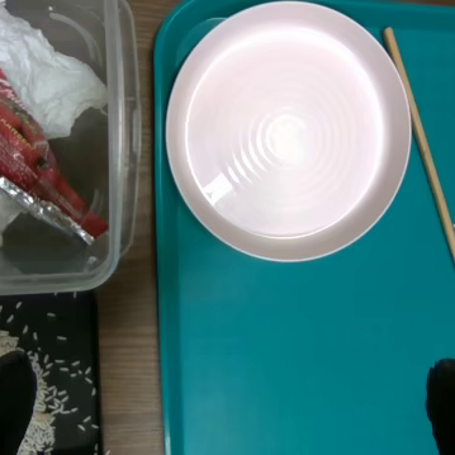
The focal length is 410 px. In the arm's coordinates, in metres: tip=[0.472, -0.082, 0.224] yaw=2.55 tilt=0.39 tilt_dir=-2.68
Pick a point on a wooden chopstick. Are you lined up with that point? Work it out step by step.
Wooden chopstick: pixel (448, 223)
Going straight down, the gripper lands at: (172, 239)
Error right in the picture ≈ 0.235 m
Error up in the picture ≈ 0.011 m
Picture right, in the arm's axes = (cos(yaw), sin(yaw)) = (cos(2.55), sin(2.55)) = (-0.830, 0.558)
Picture up, in the arm's axes = (-sin(yaw), cos(yaw)) = (-0.558, -0.830)
Move = error right * picture right + error up * picture up = 0.235 * (-0.830, 0.558) + 0.011 * (-0.558, -0.830) = (-0.201, 0.122) m
Target = tip + move = (0.472, -0.082) + (-0.201, 0.122) = (0.271, 0.040) m
Length of the move = sqrt((-0.201)^2 + 0.122^2) = 0.235 m
Lined up (within 0.02 m)? 0.235 >= 0.02, so no
